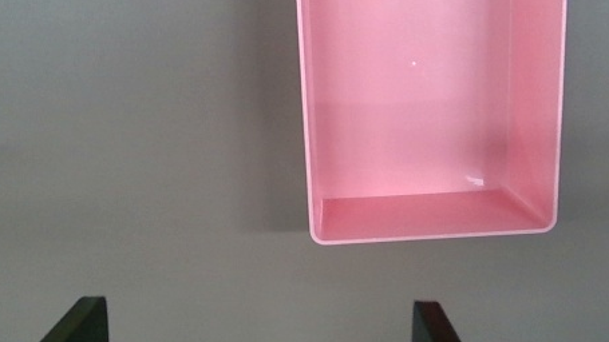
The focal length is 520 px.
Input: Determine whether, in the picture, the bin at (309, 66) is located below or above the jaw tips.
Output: Above.
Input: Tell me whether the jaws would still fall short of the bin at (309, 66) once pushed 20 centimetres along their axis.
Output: Yes.
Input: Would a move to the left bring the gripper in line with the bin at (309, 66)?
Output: No.
